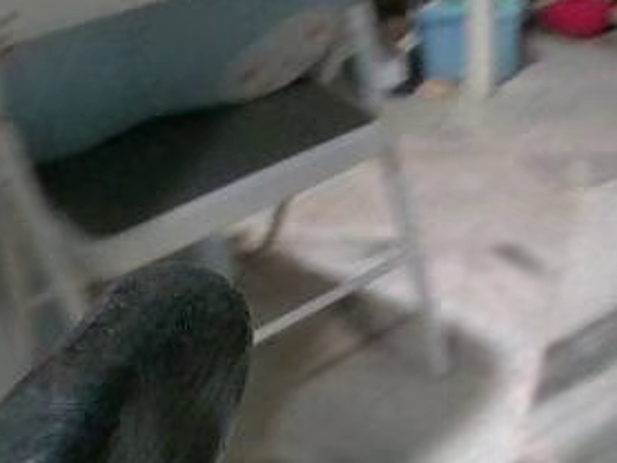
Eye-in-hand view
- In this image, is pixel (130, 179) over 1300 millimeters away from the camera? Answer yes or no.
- No.
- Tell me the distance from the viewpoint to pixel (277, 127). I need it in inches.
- Roughly 38.4 inches.
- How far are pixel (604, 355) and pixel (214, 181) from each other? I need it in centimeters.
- Roughly 57.8 centimeters.
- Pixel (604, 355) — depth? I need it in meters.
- Roughly 1.149 meters.
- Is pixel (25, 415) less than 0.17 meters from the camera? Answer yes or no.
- Yes.
